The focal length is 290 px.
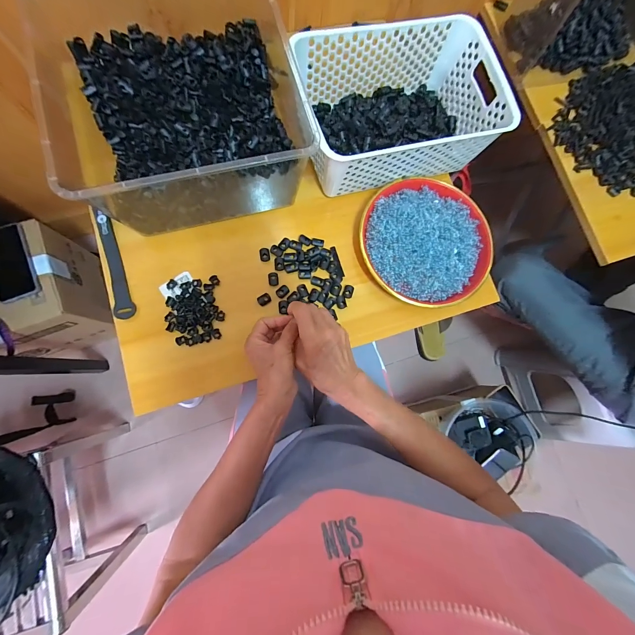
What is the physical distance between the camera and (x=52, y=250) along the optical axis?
0.67m

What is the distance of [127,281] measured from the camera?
0.43 m

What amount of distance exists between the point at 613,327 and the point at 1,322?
1367 millimetres

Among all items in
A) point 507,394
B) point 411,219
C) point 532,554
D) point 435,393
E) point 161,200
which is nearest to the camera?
point 532,554

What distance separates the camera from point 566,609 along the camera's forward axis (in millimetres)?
164

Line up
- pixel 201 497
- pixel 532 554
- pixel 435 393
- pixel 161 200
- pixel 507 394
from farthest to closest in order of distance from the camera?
pixel 435 393, pixel 507 394, pixel 161 200, pixel 201 497, pixel 532 554

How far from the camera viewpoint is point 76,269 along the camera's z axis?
731mm

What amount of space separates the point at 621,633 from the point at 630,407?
2.256ft

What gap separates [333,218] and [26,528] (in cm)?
77.3

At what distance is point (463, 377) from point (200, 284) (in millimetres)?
893

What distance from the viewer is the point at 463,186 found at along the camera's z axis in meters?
0.83

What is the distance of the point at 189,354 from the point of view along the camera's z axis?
0.42m

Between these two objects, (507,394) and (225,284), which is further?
(507,394)

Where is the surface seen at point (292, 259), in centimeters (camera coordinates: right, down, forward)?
(-4.1, -9.3, 46.2)

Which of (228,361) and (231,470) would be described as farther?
(228,361)

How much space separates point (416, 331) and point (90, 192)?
0.91m

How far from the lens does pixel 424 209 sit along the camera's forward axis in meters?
0.48

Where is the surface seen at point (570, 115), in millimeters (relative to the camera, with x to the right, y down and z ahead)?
(499, -399, 570)

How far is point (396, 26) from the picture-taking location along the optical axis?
0.43 metres

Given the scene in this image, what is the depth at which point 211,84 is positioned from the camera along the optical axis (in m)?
0.44

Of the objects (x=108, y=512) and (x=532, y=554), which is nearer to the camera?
(x=532, y=554)

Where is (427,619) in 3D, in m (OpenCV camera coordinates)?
(0.058, 0.160, 0.152)

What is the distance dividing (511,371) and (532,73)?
80.4cm
